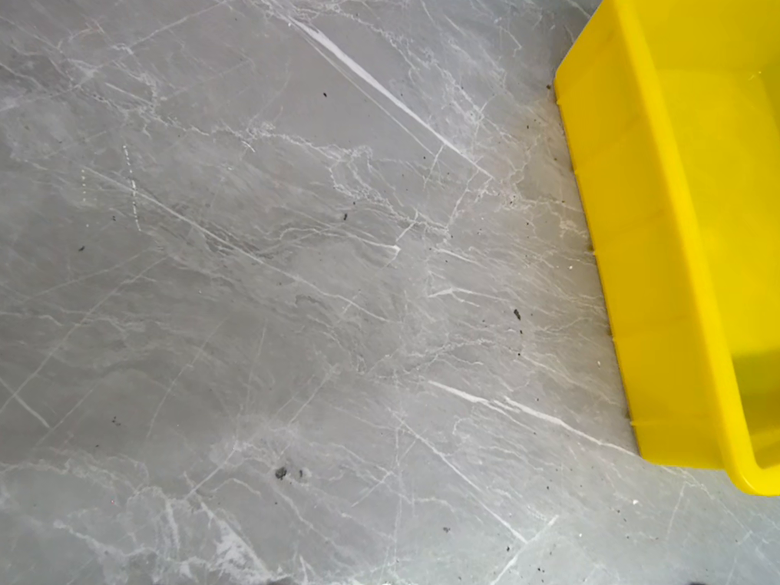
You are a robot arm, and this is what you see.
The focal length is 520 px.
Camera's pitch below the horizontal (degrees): 71
